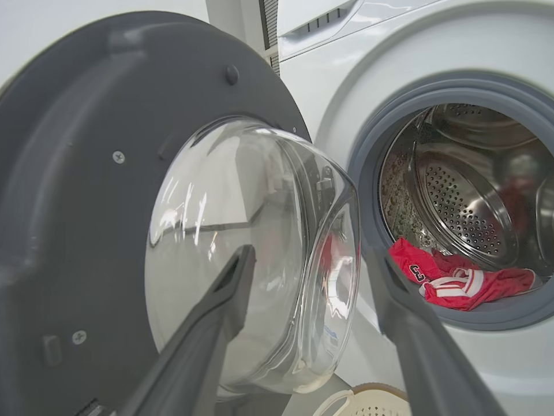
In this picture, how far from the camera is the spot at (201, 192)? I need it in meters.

The depth is 0.218 m.

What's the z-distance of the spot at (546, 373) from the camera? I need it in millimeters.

It's roughly 282 mm from the lens.

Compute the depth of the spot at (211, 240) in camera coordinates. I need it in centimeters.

The depth is 21.6 cm.

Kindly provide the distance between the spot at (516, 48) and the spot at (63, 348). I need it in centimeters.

I'd say 42.0 cm.

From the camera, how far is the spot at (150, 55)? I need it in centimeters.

The camera is 20.4 cm from the spot at (150, 55).

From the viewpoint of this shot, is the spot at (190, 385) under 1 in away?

no

